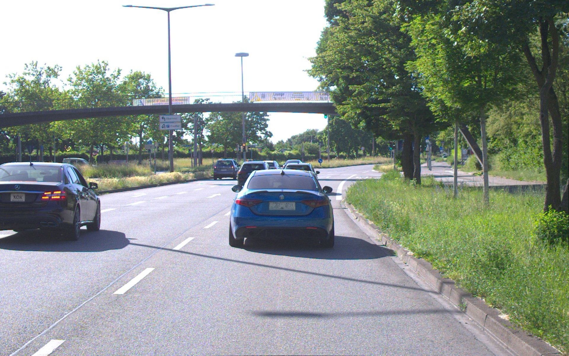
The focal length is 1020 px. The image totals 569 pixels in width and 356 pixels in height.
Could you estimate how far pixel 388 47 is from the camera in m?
43.5

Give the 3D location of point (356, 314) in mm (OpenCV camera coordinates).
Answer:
(760, 1430, 10463)

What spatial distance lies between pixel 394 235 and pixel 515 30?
8.18 metres

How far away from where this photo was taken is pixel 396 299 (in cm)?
1157

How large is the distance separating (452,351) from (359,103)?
4554 centimetres

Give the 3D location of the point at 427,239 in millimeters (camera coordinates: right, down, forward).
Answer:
(2443, 1087, 17136)

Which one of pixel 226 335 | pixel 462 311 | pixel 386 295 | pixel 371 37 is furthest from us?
pixel 371 37

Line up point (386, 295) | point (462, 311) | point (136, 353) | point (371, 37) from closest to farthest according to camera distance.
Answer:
point (136, 353) → point (462, 311) → point (386, 295) → point (371, 37)

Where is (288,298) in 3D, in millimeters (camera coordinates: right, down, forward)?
(71, 1421, 11771)

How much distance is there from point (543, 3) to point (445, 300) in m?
3.75

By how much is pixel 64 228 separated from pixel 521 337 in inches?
429

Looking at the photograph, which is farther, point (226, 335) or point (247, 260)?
point (247, 260)

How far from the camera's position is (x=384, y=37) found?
142ft

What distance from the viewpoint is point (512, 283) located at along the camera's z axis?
9.66 m

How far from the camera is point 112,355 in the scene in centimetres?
823

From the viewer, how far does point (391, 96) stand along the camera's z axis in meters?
44.6

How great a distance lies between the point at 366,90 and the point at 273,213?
3507 cm

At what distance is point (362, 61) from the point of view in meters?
46.1

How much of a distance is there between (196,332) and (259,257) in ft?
24.0

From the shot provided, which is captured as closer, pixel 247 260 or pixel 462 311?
pixel 462 311

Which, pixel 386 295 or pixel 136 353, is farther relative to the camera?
pixel 386 295

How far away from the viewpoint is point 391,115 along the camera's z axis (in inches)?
1780

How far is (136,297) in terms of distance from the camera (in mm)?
11498
